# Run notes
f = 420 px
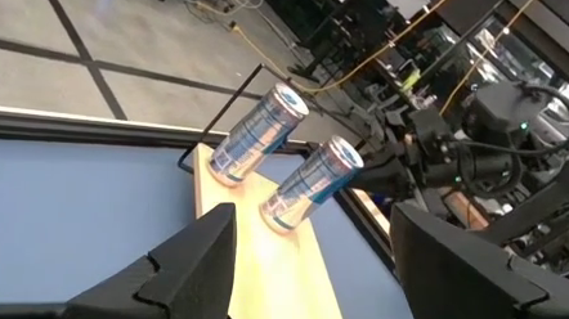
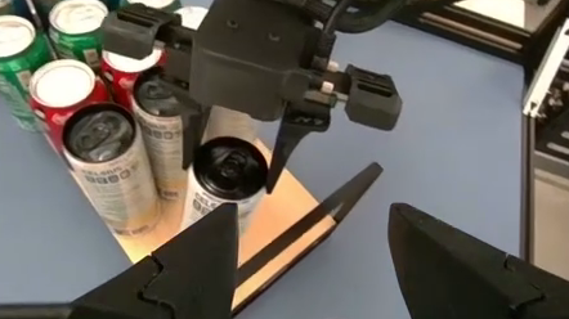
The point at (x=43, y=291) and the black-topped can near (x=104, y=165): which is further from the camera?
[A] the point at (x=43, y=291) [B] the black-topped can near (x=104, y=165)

A

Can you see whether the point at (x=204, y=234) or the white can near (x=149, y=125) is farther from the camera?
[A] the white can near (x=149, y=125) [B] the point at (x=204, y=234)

A

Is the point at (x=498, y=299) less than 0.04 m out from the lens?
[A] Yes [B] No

B

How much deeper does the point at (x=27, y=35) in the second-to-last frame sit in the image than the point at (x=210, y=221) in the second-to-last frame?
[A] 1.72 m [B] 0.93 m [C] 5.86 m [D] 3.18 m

A

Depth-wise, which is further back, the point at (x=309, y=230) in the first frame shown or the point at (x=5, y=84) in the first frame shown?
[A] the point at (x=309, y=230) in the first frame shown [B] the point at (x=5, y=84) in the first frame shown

B

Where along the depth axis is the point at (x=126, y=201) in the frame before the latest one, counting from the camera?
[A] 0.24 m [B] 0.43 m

B

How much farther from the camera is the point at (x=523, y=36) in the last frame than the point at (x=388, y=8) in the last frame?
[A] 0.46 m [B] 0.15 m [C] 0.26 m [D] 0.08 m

A

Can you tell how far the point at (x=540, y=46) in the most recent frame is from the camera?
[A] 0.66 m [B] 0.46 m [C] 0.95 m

A

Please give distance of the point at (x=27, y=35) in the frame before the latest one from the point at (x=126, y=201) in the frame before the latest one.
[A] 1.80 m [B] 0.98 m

A

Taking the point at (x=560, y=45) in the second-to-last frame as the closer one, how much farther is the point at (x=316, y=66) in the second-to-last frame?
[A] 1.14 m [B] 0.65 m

B

